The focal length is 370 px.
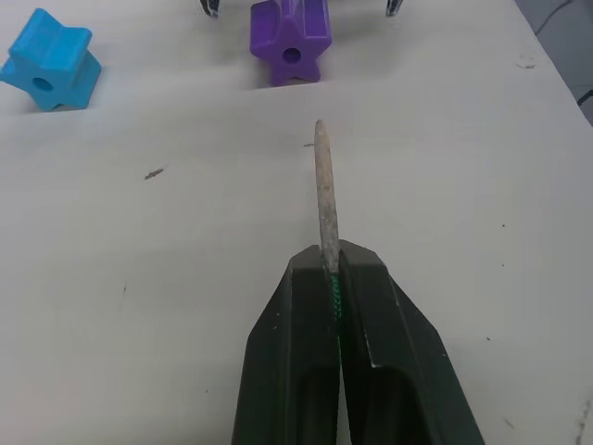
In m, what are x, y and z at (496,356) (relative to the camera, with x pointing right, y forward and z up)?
(0.054, 0.097, -0.036)

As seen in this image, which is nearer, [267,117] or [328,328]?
[328,328]

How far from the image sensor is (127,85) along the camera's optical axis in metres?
0.170

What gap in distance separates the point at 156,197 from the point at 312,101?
0.241ft

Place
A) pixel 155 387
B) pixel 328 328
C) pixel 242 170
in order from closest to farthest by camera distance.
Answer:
pixel 328 328
pixel 155 387
pixel 242 170

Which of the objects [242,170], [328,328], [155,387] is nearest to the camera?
[328,328]

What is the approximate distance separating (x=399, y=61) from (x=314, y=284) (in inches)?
4.99

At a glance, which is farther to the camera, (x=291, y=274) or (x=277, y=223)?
(x=277, y=223)

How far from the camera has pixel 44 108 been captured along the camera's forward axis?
0.540ft

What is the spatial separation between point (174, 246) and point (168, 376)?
1.63 inches

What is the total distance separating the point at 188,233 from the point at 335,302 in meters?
0.065

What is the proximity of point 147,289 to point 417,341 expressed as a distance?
8.6cm

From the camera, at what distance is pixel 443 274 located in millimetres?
109

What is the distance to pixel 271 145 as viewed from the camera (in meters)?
0.140

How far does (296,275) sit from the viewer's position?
7.6cm

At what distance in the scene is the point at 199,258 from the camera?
0.119 m

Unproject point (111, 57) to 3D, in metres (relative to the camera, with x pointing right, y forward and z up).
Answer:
(-0.094, 0.184, 0.083)

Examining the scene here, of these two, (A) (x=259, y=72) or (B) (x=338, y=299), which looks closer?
(B) (x=338, y=299)

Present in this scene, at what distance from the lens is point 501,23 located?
0.166 m

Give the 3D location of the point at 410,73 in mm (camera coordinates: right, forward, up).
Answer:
(48, 155, 63)

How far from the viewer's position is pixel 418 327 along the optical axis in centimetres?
6.7

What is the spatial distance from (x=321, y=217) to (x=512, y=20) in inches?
5.76

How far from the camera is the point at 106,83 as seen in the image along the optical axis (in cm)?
17.3
